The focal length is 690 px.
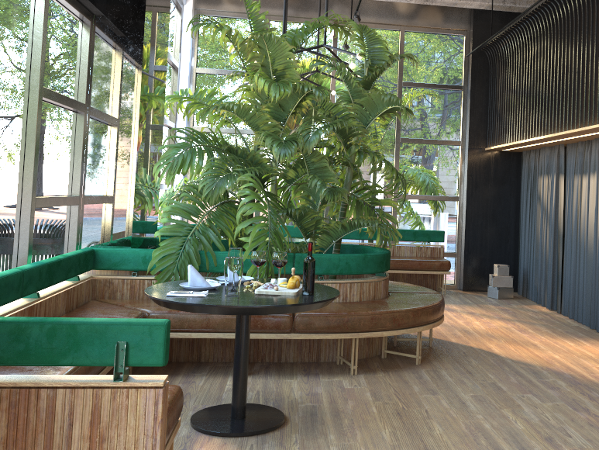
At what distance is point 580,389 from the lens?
4834 mm

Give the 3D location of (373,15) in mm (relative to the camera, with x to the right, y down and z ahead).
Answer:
(1033, -3001, 9615)

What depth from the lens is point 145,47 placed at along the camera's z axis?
558cm

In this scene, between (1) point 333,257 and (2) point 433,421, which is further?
(1) point 333,257

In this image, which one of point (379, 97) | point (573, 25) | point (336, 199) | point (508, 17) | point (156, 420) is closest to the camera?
point (156, 420)

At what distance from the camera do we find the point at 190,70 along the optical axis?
9.61 meters

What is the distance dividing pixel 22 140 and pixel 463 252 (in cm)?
669

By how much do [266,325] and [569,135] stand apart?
12.6 ft

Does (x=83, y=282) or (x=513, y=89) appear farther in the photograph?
(x=513, y=89)

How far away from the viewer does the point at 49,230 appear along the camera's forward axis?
16.7ft

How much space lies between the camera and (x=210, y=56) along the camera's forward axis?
9719 millimetres

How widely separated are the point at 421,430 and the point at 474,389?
0.98 metres

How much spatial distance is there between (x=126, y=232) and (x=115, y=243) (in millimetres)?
118

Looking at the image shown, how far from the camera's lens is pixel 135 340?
264 centimetres

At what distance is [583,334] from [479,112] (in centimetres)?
393

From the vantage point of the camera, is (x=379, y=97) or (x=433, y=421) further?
(x=379, y=97)

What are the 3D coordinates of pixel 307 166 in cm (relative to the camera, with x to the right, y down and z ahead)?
(7, -52, 615)

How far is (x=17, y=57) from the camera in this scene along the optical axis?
4.28m

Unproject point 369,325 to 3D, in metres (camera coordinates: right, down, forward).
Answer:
(0.52, 0.73, 5.11)

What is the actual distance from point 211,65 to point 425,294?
17.1 feet

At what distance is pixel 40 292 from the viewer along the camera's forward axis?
15.3 ft

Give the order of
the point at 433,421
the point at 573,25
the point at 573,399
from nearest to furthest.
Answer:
the point at 433,421 → the point at 573,399 → the point at 573,25

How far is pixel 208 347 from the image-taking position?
5.53 meters
